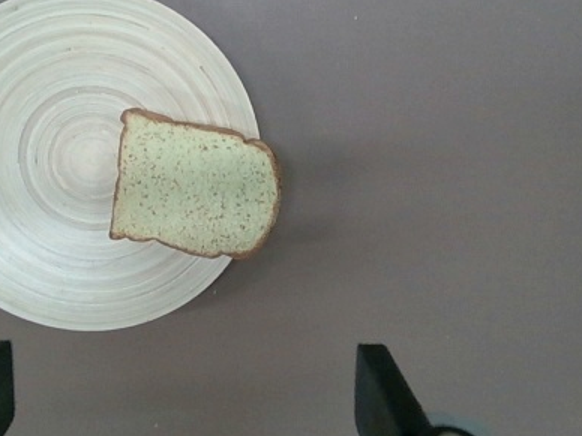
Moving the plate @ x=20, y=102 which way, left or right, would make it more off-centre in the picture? left
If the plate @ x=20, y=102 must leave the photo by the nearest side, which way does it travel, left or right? left
